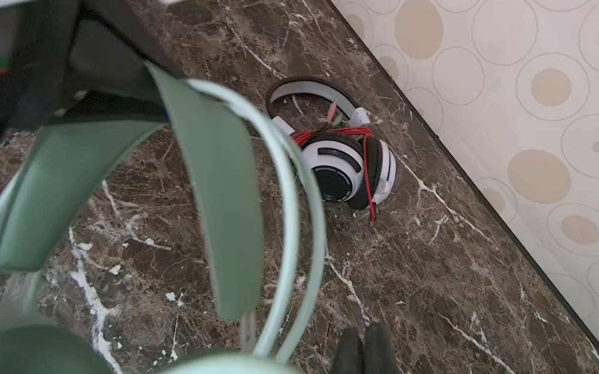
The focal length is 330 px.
What's the distance from my viewpoint to the white headphones seen at (341, 169)? A rough figure will do. Write numbers in words.
forty-two centimetres
Depth reading at pixel (542, 219)? A rough figure will do. Write numbers in words.
fifty-five centimetres
Given pixel (338, 143) and pixel (374, 366), return the one closer to the camera.
pixel (374, 366)
Is pixel (73, 263) nearer the camera than pixel (462, 28), or is it the reverse?
pixel (73, 263)
the depth at pixel (146, 235)? A rough figure will do. Write numbers in words.
forty-three centimetres
Tell me how far into the scene pixel (595, 204) sits, measured from the camera. A rough figure will do. Write numbers in words.
forty-six centimetres
distance from the white headphones seen at (341, 169) to pixel (146, 235)? A rough figure will do. Write numbers in words.
twenty-four centimetres
Estimate how far pixel (73, 263) lies from pixel (374, 366) in the physical scene. A rough figure will do. Write numbers in words.
forty-one centimetres
